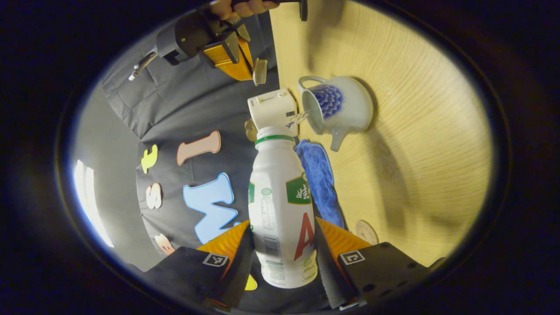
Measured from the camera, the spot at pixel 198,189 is 620 millimetres away.
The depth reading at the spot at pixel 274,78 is 732 millimetres.
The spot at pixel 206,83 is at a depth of 776 millimetres.
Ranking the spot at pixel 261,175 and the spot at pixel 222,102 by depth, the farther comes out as the spot at pixel 222,102.
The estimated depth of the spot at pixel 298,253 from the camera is 88 millimetres.
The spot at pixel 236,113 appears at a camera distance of 727 millimetres.
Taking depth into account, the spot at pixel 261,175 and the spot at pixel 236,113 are 736 millimetres apart.
